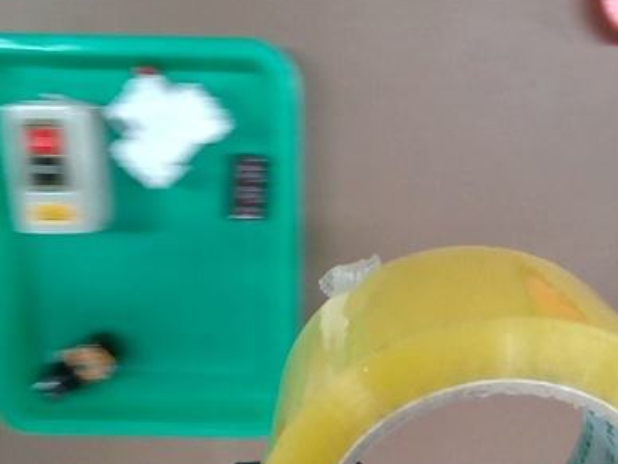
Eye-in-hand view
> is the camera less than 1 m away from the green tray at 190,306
Yes
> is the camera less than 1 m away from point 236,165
Yes
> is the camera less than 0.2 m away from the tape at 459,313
Yes
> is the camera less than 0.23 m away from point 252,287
No
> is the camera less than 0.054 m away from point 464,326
No
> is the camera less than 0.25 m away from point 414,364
Yes
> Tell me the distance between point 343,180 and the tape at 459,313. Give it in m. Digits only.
0.389
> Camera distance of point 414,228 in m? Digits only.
0.521
